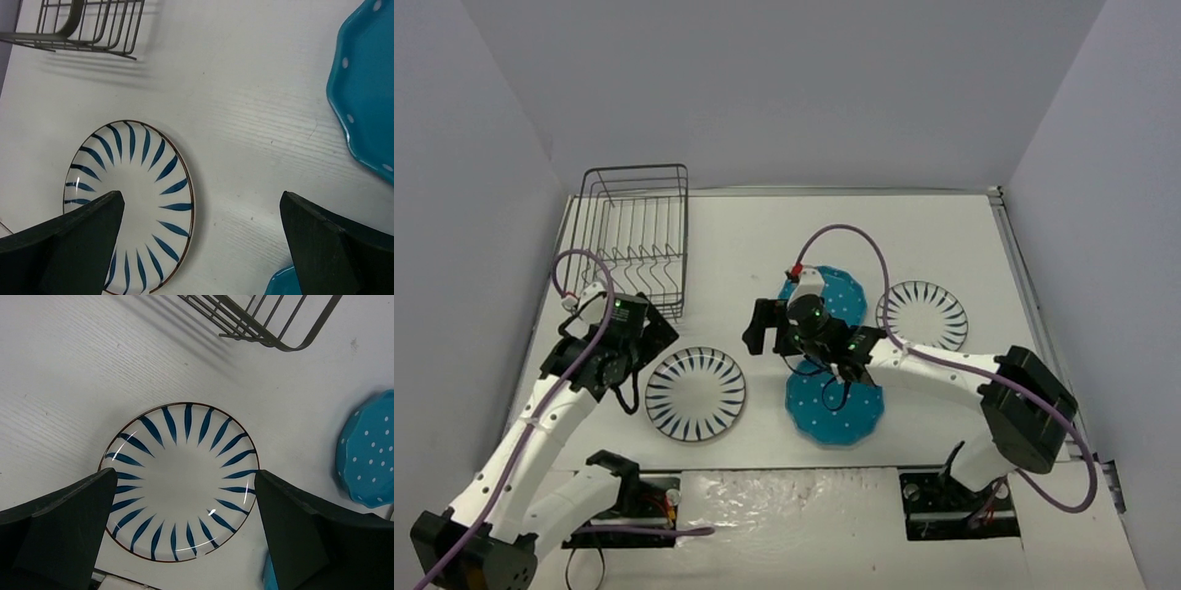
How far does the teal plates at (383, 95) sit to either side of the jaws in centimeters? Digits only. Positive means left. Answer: -13.8
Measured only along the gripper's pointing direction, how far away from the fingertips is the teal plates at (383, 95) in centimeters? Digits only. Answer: 8.6
